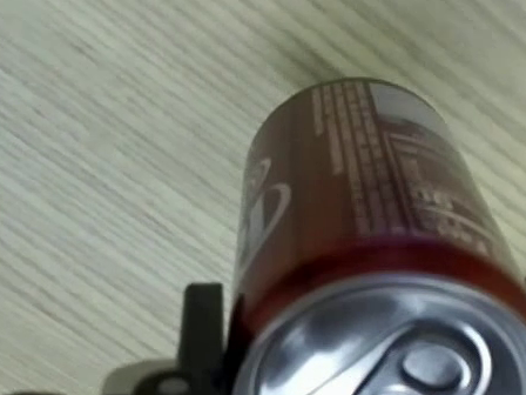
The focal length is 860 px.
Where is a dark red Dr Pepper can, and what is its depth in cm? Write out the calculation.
Position in the image: (395, 373)
Opposite edges: (236, 379), (505, 246)
Apparent size = √((505 − 236)² + (379 − 246)²) = 300 px
True size ≈ 5.1 cm
Distance = focal length × true size ÷ apparent size = 860 × 5.1 ÷ 300 = 14.6 cm
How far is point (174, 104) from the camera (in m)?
0.275
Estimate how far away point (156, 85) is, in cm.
27.2
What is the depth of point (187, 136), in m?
0.280
